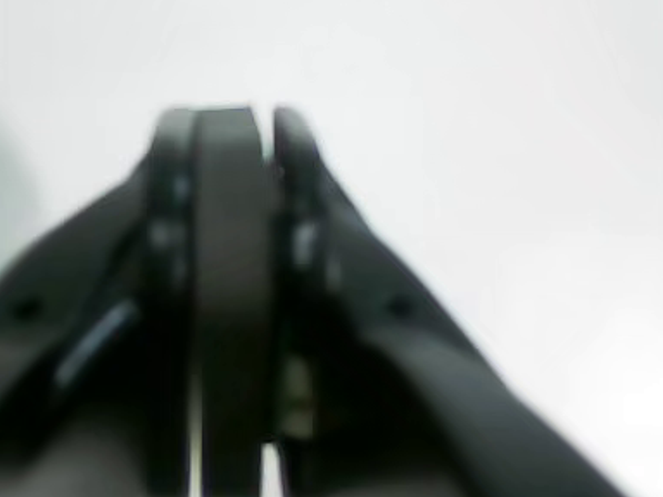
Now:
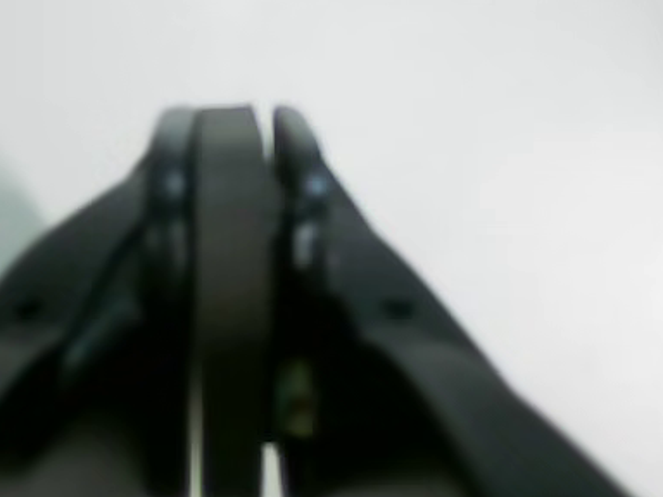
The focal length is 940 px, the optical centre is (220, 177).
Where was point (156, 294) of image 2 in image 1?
on the gripper
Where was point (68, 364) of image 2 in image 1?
on the gripper
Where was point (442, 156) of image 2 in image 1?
out of view
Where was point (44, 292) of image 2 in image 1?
on the gripper
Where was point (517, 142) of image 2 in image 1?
out of view
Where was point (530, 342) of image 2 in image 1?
out of view
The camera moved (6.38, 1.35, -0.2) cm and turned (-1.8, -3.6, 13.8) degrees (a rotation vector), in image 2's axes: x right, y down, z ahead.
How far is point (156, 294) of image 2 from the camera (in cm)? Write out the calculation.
Match in image 1: it moves with the camera, so can't triangulate
Depth by eye ≈ 9.4 cm
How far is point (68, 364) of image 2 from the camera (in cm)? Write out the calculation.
Match in image 1: it moves with the camera, so can't triangulate
Depth by eye ≈ 8.1 cm
